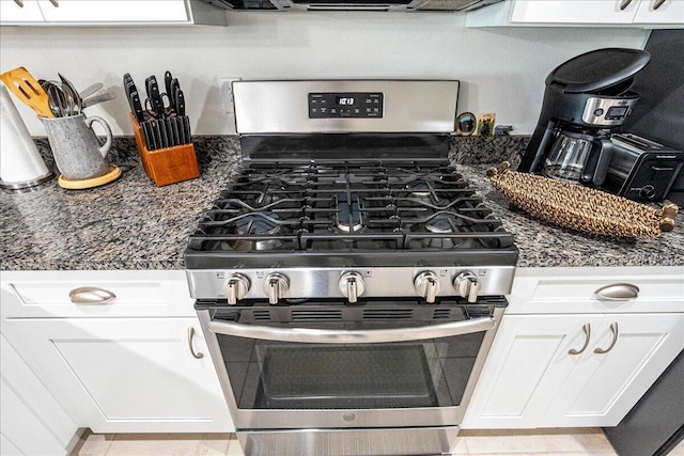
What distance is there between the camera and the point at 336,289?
0.83m

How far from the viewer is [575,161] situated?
1062 millimetres

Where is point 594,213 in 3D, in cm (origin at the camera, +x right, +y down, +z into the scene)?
(62, -4, 89)

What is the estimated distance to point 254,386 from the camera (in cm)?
103

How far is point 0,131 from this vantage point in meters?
1.06

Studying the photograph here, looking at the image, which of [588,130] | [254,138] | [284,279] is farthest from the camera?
[254,138]

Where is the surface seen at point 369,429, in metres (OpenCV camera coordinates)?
(0.09, 0.64, 1.14)

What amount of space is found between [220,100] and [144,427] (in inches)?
44.7

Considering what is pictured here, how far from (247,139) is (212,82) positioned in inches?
8.9

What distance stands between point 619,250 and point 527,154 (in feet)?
1.36

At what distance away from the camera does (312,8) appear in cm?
111

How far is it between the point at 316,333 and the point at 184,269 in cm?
34

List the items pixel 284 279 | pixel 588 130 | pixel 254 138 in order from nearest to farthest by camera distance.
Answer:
pixel 284 279 < pixel 588 130 < pixel 254 138

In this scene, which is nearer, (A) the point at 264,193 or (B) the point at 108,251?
(B) the point at 108,251

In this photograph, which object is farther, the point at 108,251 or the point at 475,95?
the point at 475,95

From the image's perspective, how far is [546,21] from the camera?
3.02 feet

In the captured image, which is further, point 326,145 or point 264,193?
point 326,145

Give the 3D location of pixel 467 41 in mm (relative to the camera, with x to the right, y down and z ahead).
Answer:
(424, -632, 1229)

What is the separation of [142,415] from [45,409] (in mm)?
268

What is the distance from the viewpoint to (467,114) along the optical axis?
1.32 m

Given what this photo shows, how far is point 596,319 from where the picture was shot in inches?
38.4

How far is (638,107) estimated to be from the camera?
119 centimetres

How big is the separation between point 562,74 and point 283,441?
1415 mm
